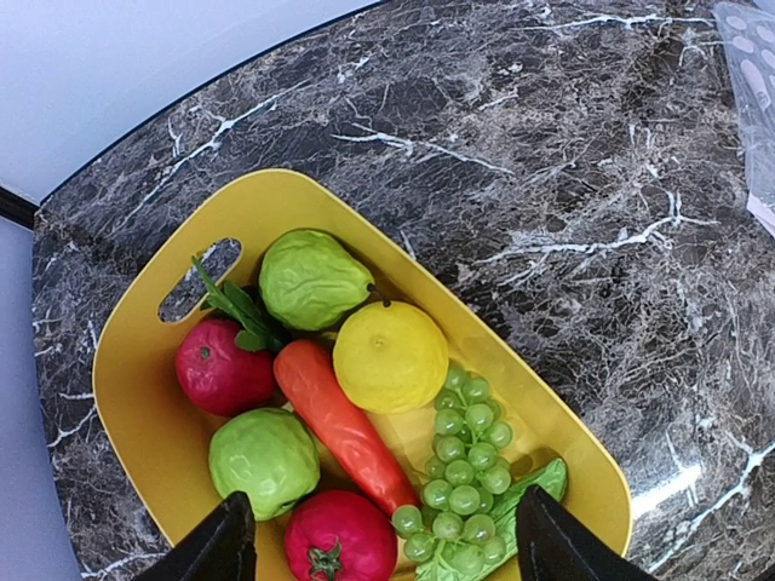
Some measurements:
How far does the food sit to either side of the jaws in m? left 0.005
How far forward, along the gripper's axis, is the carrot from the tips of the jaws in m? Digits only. 0.145
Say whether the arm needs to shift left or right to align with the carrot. left
